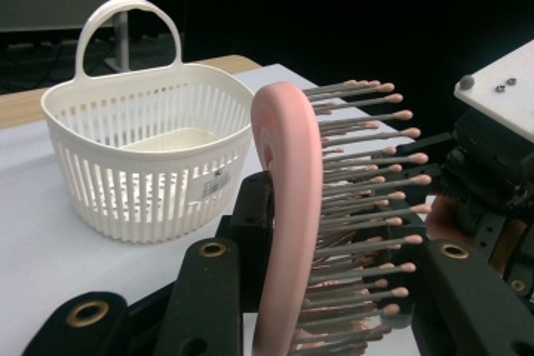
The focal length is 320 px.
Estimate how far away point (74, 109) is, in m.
0.24
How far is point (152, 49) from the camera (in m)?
2.03
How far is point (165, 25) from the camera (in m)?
2.15
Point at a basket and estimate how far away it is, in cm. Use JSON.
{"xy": [149, 162], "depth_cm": 20.3}
